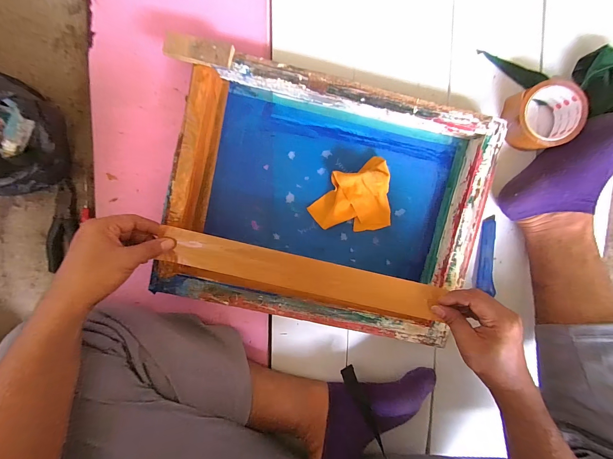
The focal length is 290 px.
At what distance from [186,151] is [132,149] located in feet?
0.361

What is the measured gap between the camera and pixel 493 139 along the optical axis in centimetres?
43.0

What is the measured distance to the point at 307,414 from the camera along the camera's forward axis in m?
0.461

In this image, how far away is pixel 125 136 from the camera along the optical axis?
17.90 inches

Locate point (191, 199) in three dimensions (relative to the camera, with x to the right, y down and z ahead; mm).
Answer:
(-177, -47, 442)

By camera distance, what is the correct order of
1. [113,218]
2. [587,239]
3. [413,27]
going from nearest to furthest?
[113,218]
[587,239]
[413,27]

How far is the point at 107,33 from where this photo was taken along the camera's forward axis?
43.3 centimetres

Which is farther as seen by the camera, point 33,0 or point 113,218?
point 33,0

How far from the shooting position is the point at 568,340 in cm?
40.2

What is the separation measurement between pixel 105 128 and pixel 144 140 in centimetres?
5.8

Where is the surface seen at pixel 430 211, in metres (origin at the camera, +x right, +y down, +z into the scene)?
(0.210, -0.030, 0.488)

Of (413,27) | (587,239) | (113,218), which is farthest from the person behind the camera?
(413,27)

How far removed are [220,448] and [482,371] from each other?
0.379 meters

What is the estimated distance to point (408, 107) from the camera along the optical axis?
0.422 metres

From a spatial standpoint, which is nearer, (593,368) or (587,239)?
(593,368)

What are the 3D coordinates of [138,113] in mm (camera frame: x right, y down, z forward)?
(-264, -182, 451)

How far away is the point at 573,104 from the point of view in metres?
0.426

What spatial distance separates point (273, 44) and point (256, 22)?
0.039m

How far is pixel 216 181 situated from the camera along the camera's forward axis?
0.466 metres

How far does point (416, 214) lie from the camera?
19.19 inches

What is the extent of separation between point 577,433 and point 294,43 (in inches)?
26.88

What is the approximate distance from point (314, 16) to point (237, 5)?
119 mm

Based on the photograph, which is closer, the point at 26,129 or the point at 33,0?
the point at 26,129
